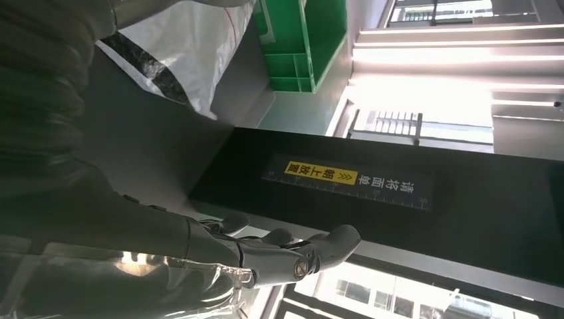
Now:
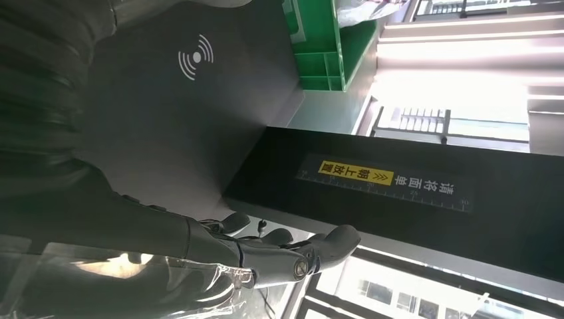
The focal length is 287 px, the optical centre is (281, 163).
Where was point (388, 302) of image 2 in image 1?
[365, 301]
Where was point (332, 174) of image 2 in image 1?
[298, 174]
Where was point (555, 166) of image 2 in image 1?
[505, 164]
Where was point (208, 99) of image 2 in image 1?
[171, 98]
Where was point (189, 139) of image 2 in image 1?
[150, 139]
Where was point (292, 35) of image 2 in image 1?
[261, 36]
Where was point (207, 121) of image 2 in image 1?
[170, 121]
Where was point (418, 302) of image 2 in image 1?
[393, 300]
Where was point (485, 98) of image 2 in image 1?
[454, 102]
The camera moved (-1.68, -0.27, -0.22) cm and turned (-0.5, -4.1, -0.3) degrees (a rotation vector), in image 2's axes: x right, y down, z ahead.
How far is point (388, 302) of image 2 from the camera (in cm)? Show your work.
In image 1: (365, 301)
Lens distortion: small
Without the rotation = (365, 301) rotated by (0.5, 4.1, 0.3) degrees = (387, 302)
Parallax in x = 387 − 388 = -1 px, too small to triangulate
Depth ≈ 272.4 cm
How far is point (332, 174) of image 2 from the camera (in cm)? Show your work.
In image 1: (298, 174)
Lens distortion: small
Without the rotation = (298, 174) rotated by (0.5, 4.1, 0.3) degrees = (319, 172)
Parallax in x = 319 − 332 = -13 px
Pixels from centre = 319 − 281 = 38 px
Depth = (focal length × move right − pixels from centre × move ahead) ÷ parallax = (287 × (-1.68) − 38 × (-0.22)) ÷ (-13) = (-482.16 − (-8.36)) ÷ (-13) = -473.8 ÷ (-13) = 36.4 cm
